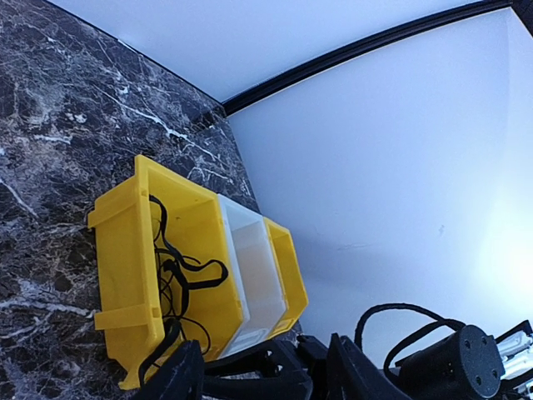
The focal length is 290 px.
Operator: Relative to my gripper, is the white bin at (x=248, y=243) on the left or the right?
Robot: Left!
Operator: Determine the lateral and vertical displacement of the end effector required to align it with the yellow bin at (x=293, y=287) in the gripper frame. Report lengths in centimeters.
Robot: The gripper should go 5.5 cm right and 24.6 cm down.
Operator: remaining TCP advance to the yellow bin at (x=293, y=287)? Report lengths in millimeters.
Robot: 316 mm from the fingertips.
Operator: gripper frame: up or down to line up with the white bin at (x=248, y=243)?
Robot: To aim directly at the white bin at (x=248, y=243), the end effector must shift, in its own frame, down.
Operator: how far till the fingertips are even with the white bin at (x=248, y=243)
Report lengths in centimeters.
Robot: About 27.8 cm along the axis.
